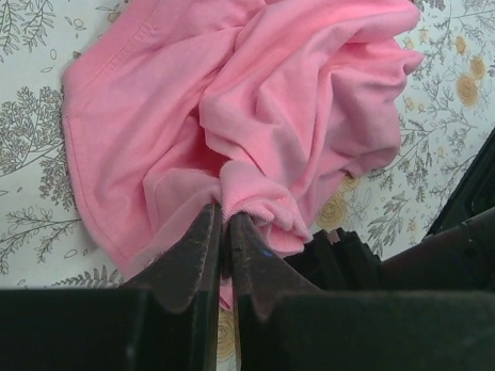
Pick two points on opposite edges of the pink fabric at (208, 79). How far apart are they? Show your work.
Real size ≈ 22.7 cm
Opposite edges: (131, 2), (326, 198)
Apparent size = √((326 − 131)² + (198 − 2)²) = 276 px
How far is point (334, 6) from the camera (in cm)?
32.9
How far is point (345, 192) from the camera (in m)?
0.39
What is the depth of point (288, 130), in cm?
28.3
